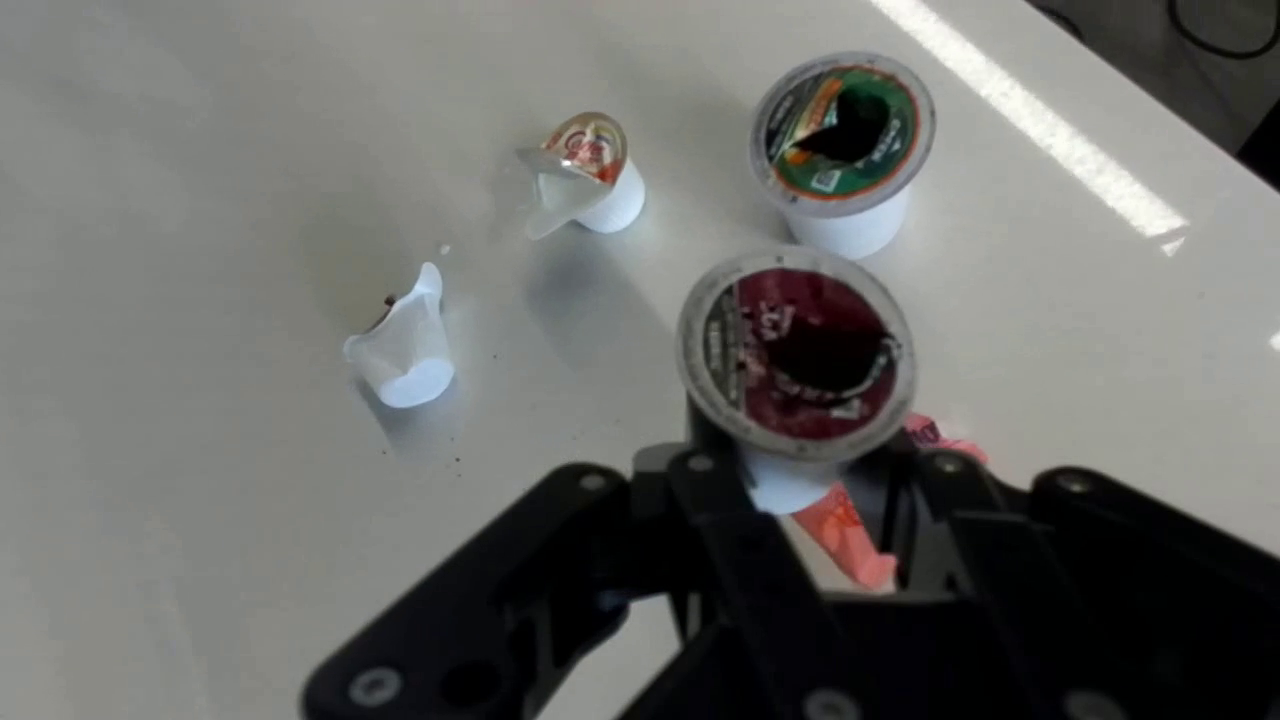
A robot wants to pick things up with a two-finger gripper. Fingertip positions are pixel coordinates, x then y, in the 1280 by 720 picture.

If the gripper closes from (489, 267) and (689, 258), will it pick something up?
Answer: No

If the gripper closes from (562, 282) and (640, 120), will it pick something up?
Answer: Yes

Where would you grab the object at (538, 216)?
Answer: [[525, 191], [667, 198]]

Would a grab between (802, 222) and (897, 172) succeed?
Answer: No

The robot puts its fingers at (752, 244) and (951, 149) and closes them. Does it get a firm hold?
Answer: Yes

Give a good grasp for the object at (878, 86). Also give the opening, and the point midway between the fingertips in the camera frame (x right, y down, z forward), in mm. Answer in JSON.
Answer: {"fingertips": [[728, 202], [966, 165]], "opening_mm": 70, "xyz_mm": [60, -54, 224]}

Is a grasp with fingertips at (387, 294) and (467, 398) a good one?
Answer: Yes

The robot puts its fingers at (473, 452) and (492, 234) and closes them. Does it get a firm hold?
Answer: No

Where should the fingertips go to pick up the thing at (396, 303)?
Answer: [[383, 279], [478, 411]]

